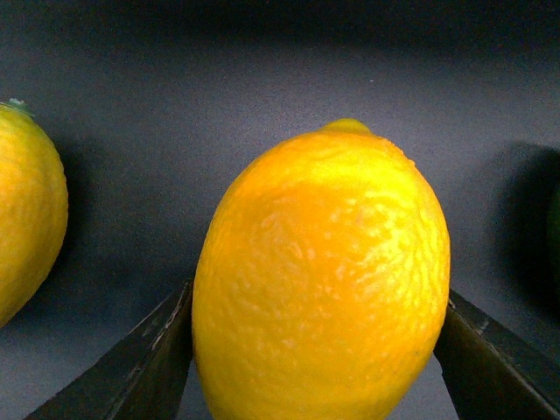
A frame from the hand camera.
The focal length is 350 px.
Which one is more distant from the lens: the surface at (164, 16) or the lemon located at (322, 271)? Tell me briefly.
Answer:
Looks like the surface at (164, 16).
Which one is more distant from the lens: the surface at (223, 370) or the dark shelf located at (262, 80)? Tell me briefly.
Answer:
Looks like the dark shelf located at (262, 80).
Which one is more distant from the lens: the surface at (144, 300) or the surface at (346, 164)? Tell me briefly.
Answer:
Looks like the surface at (144, 300).
